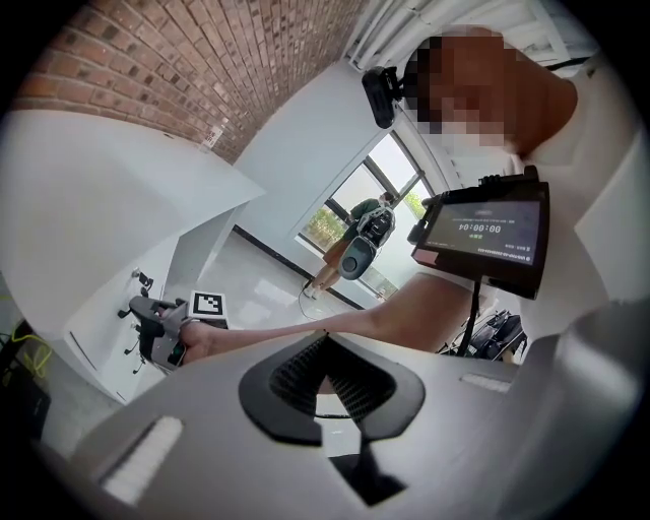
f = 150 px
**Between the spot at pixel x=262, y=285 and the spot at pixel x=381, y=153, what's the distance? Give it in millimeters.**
2531 mm

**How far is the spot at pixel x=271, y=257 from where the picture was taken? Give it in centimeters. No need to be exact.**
206 cm

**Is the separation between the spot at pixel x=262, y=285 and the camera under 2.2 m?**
yes

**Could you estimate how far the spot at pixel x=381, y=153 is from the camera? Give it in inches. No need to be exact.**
81 in

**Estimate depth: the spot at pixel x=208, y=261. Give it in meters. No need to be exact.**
1.01 m

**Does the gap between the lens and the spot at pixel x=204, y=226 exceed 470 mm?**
yes

